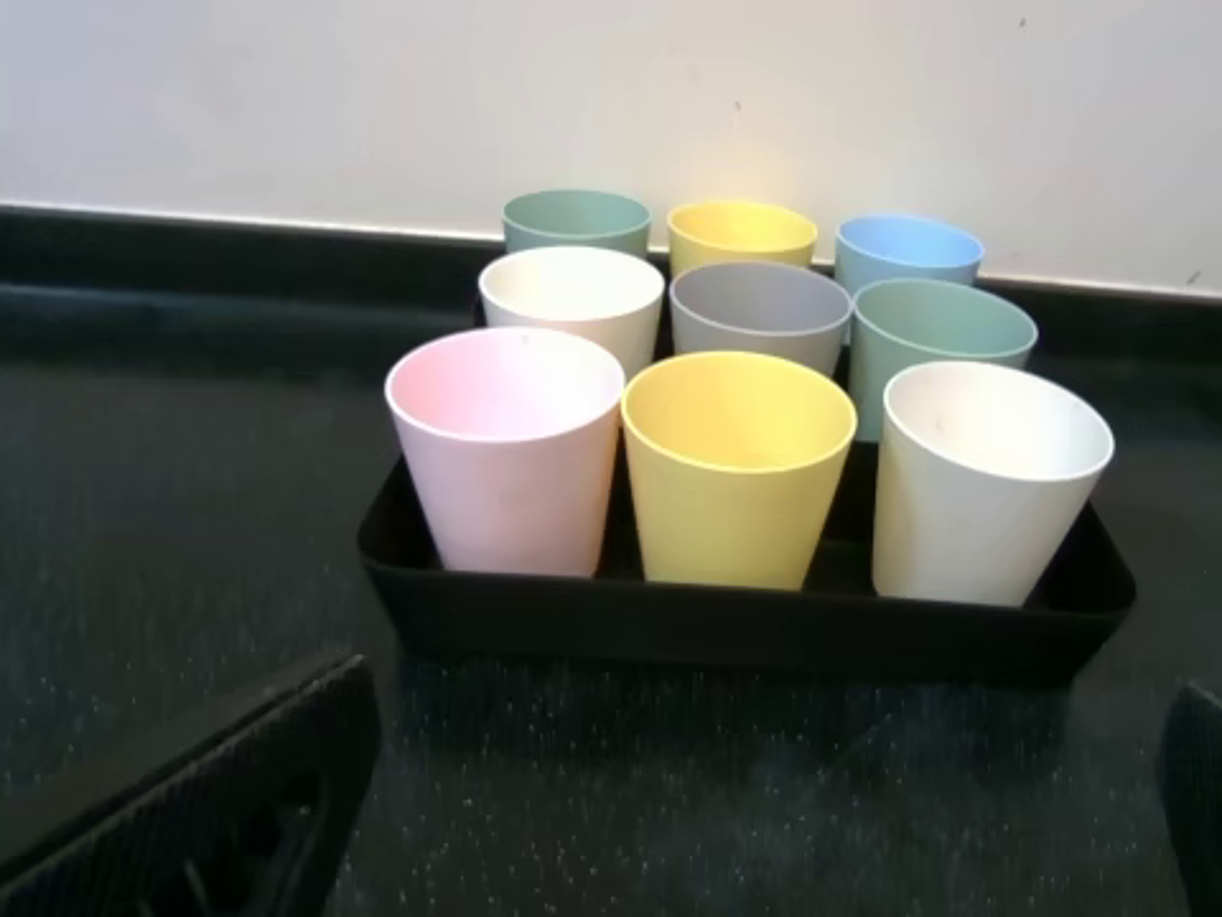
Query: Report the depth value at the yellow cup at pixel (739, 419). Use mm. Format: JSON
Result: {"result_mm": 298}
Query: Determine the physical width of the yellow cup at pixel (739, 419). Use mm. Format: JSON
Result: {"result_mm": 65}
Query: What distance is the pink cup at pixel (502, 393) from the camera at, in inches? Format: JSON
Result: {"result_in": 11.9}
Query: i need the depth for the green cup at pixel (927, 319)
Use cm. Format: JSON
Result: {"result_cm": 36.7}
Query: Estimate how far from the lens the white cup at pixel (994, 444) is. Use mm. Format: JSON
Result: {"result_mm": 305}
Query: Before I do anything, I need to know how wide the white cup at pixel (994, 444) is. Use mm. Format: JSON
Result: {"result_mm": 66}
